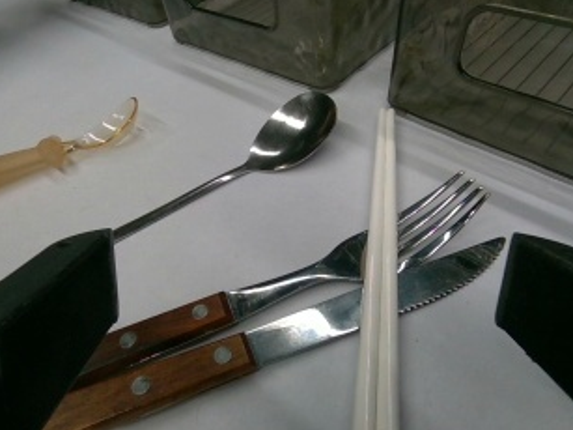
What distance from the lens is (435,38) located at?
17.8 cm

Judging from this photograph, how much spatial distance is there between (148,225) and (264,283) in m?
0.066

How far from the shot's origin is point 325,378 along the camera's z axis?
13.3 cm

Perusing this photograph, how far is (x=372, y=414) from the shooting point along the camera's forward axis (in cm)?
12.3

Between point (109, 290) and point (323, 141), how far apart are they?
0.136m

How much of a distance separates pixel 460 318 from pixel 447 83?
0.351 feet

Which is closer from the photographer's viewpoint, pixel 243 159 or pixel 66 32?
pixel 243 159

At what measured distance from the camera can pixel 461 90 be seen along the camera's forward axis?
0.609ft

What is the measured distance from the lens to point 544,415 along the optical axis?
0.394 feet

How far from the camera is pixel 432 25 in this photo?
176mm

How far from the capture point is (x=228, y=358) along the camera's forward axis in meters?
0.132

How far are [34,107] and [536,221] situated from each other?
0.978 feet

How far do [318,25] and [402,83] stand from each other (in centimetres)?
5.3

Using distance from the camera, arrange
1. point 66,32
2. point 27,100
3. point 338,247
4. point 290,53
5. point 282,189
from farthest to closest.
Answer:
point 66,32, point 27,100, point 290,53, point 282,189, point 338,247

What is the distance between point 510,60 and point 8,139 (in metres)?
0.307

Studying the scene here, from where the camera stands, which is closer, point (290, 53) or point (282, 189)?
point (282, 189)

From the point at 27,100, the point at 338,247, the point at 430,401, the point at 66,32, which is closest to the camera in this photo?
the point at 430,401

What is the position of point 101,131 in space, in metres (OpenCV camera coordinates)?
(-0.111, -0.050, 0.237)

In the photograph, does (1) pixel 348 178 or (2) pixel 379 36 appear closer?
(1) pixel 348 178

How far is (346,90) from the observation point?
0.238 metres

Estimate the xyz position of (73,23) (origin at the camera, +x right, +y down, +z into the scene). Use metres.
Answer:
(-0.193, -0.173, 0.354)

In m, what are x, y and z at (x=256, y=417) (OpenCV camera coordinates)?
(-0.009, 0.064, 0.127)

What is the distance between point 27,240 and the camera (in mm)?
186
